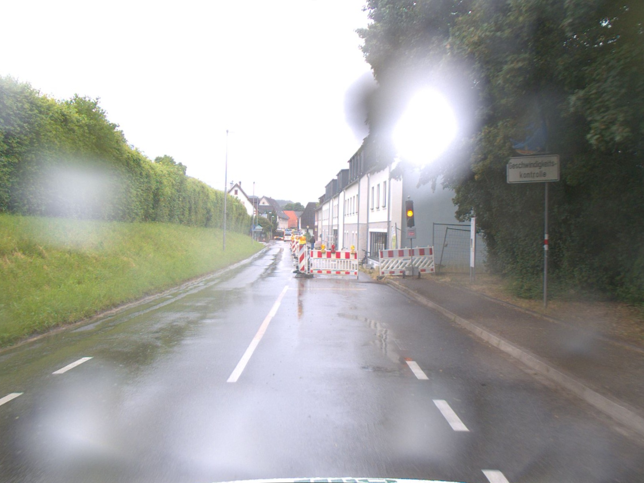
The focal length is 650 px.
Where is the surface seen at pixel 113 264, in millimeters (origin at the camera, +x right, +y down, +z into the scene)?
(-5838, 615, 18079)

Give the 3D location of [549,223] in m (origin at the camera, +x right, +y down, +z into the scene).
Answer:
(5.34, -0.41, 15.35)

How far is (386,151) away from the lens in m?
24.5

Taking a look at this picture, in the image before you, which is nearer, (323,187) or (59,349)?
(59,349)

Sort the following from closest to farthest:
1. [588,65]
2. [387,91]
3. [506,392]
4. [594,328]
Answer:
[506,392] < [588,65] < [594,328] < [387,91]

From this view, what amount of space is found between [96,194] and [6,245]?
11680mm

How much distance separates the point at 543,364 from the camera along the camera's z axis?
7.79 m

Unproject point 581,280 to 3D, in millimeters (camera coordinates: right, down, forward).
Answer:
(5653, 817, 14240)

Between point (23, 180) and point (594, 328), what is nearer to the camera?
point (594, 328)

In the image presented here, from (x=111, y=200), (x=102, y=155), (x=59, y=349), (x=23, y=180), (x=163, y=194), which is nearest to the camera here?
(x=59, y=349)

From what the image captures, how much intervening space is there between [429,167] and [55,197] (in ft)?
43.5

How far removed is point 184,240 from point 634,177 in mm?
24668

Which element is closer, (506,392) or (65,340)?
(506,392)

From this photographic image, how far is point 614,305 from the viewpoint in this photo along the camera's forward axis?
1268 cm

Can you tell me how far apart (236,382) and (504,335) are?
448cm

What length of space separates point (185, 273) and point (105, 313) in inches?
402

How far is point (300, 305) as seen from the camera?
88.4ft

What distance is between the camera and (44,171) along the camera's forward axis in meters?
20.4

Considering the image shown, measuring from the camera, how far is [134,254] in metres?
21.7

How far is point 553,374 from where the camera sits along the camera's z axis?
292 inches

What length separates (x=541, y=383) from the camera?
23.1ft

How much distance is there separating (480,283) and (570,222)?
473 cm

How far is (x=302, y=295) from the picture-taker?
88.6ft
